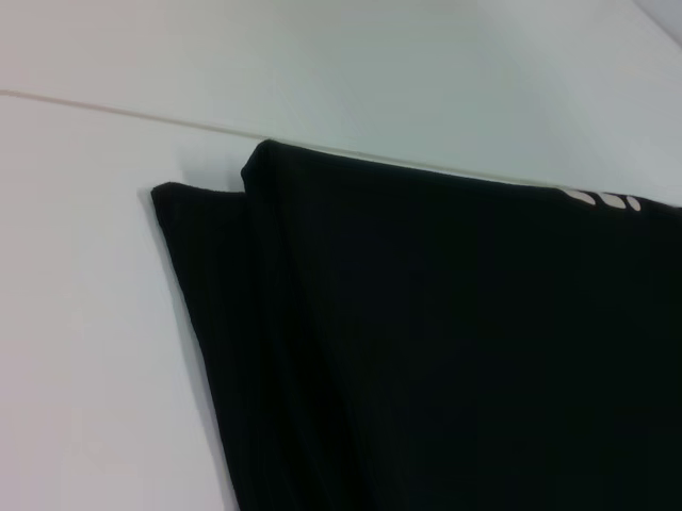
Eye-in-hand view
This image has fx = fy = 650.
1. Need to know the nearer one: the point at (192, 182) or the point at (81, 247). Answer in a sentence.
That would be the point at (81, 247).
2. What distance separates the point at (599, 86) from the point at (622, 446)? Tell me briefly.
Approximately 49.7 cm.
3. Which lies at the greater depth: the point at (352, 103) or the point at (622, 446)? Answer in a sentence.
That would be the point at (352, 103).
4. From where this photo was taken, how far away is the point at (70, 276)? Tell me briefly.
Looks like 25.2 cm.
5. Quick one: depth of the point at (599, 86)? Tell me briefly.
70.8 cm.
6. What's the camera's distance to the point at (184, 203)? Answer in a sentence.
The depth is 30.3 cm.
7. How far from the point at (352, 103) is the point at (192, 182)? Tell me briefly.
Approximately 16.4 cm.
